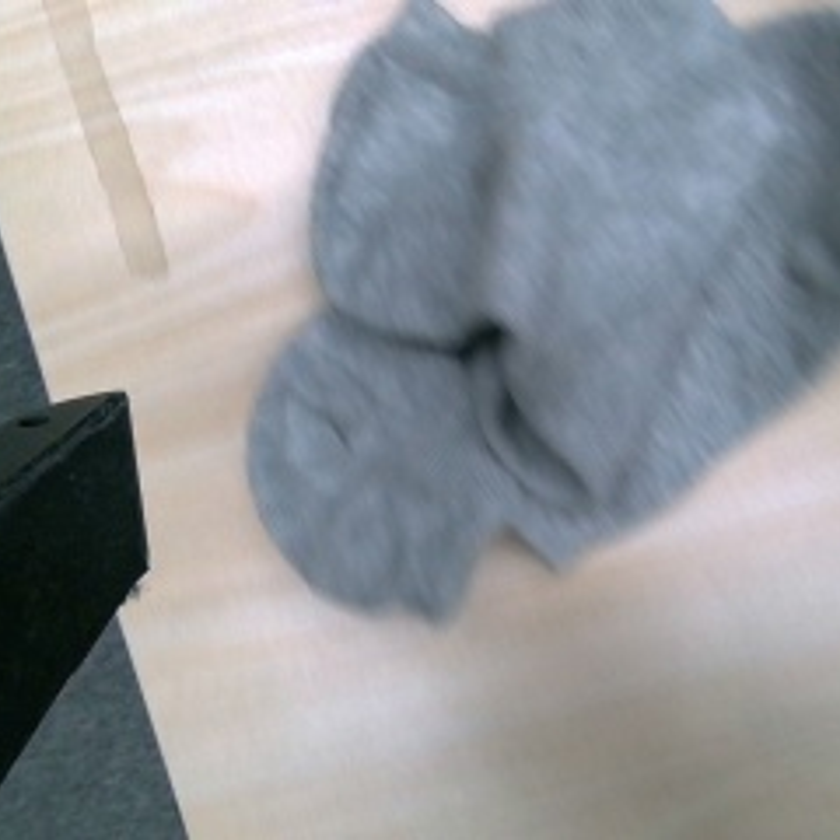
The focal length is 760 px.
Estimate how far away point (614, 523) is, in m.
0.170
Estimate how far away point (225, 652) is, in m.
0.177
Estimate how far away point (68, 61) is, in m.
0.170
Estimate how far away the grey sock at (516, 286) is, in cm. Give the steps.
Real span ≈ 11.5 cm
Endpoints: (313, 234), (822, 366)
Span in pixels = sqrt((822 - 313)^2 + (366 - 234)^2) = 526 px
Distance = focal length * real span / span in pixels = 760 * 11.5 / 526 = 16.6 cm
